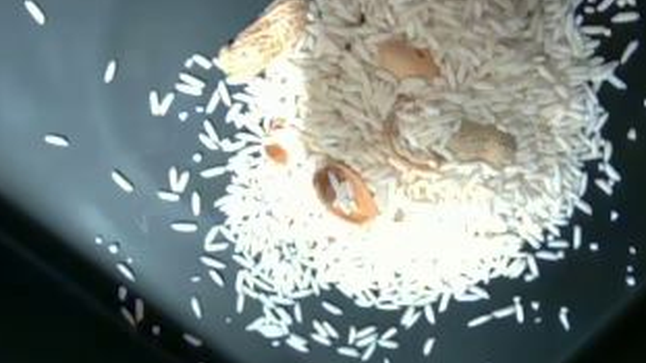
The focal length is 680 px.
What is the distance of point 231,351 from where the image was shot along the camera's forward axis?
0.200m

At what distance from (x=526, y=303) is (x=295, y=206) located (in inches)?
2.92

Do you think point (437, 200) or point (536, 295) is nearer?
point (437, 200)

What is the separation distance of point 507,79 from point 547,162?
27 mm

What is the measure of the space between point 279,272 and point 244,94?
5.2 cm

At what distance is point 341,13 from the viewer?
0.169 meters

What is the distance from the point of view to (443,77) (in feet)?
0.550

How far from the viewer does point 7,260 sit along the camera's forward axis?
0.188m

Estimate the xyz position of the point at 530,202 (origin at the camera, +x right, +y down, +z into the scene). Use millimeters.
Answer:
(57, 6, 183)

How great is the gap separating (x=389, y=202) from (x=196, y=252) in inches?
2.25

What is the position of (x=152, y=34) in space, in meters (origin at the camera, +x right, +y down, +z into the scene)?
(-0.044, -0.038, 0.175)

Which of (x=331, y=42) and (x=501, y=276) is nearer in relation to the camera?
(x=331, y=42)

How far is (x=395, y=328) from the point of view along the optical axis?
19.8 centimetres

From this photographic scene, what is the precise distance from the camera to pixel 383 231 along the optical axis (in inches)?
7.14

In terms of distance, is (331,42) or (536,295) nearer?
(331,42)

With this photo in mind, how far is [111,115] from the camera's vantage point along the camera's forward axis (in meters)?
0.181

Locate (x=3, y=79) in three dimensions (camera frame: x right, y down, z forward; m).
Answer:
(-0.084, -0.027, 0.179)

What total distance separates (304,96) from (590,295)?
103 mm

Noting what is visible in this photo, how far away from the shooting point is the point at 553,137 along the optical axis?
179 mm

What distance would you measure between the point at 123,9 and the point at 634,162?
143 millimetres

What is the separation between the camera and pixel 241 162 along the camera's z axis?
0.601ft
